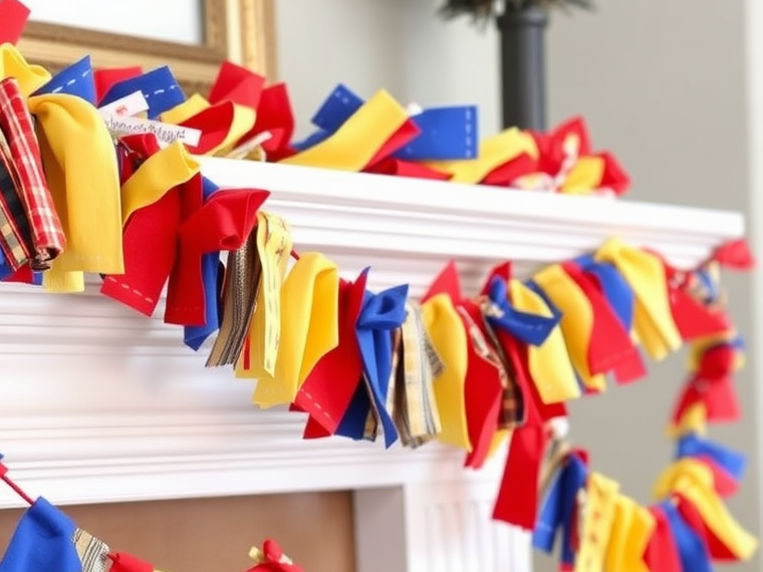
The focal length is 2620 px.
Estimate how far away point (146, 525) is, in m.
2.280
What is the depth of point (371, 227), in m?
2.254
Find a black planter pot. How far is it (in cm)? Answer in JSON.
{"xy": [522, 68], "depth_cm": 258.7}
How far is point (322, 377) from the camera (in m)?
2.185
